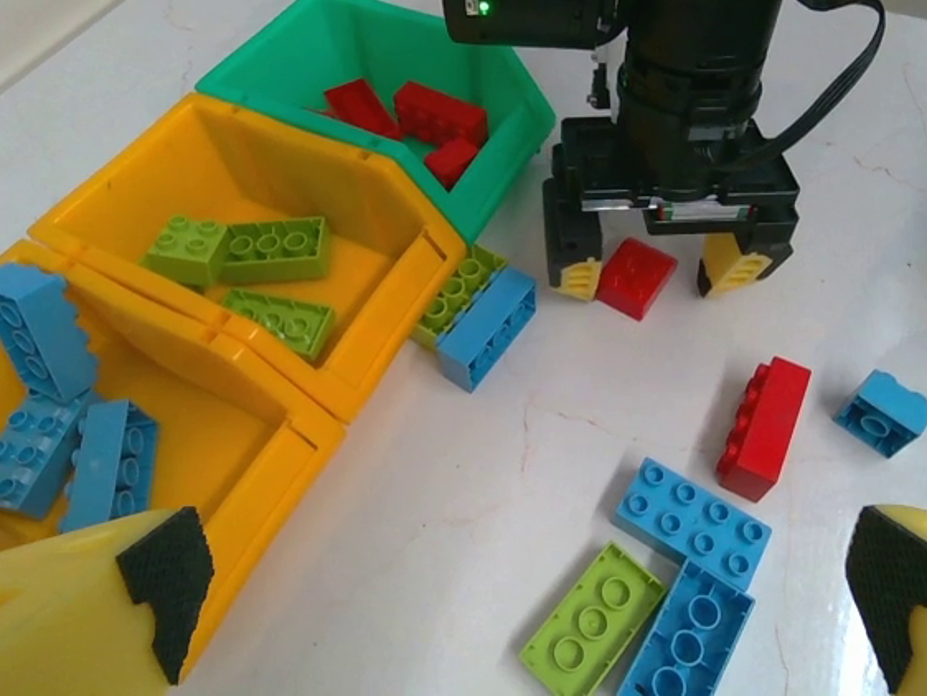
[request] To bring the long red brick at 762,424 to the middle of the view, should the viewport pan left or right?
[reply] right
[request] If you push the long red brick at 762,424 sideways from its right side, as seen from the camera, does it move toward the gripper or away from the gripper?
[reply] toward the gripper
